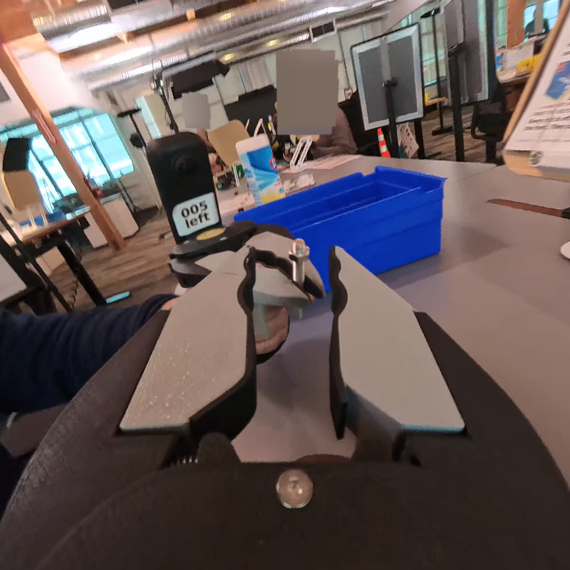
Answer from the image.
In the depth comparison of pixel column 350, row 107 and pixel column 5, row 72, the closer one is pixel column 350, row 107.
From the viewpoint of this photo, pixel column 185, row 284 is 215 mm away.
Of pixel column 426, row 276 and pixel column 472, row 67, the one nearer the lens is pixel column 426, row 276.
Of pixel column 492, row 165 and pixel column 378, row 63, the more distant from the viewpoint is pixel column 378, row 63.
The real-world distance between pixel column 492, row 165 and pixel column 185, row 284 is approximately 759 mm.
